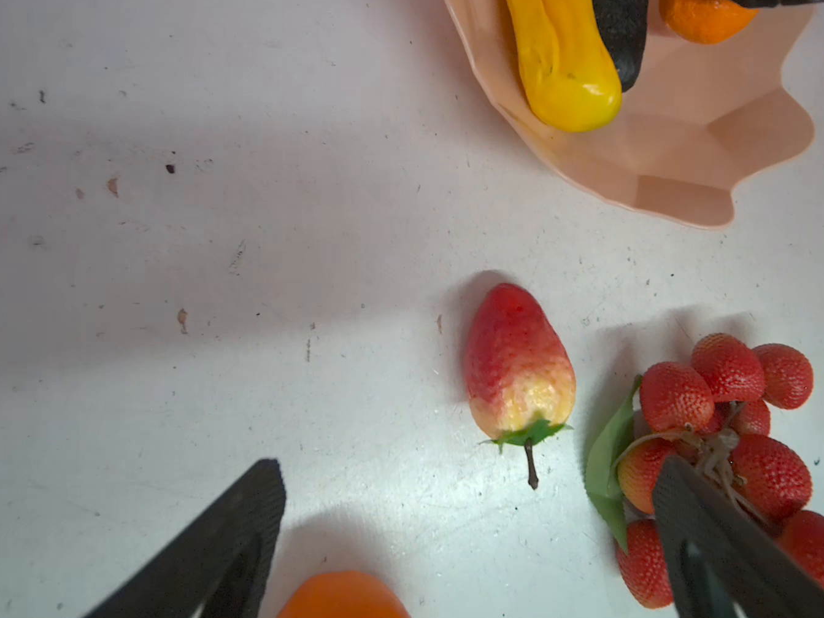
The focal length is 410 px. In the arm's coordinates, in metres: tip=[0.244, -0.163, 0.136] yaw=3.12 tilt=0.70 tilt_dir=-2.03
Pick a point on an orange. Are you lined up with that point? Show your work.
Orange: pixel (699, 11)
Where the gripper would land if it went straight down: (374, 396)
Error right in the image ≈ 0.169 m
Error up in the image ≈ 0.198 m
Image right, in the arm's axes = (cos(yaw), sin(yaw)) = (cos(3.12), sin(3.12)) = (-1.000, 0.022)
Image up, in the arm's axes = (-sin(yaw), cos(yaw)) = (-0.022, -1.000)
Move = error right · image right + error up · image up = 0.169 · (-1.000, 0.022) + 0.198 · (-0.022, -1.000) = (-0.173, -0.194) m
Goal = tip + move = (0.244, -0.163) + (-0.173, -0.194) = (0.071, -0.357) m
Length of the move = √((-0.173)² + (-0.194)²) = 0.260 m
Lined up (within 0.02 m)? 0.260 ≥ 0.02, so no
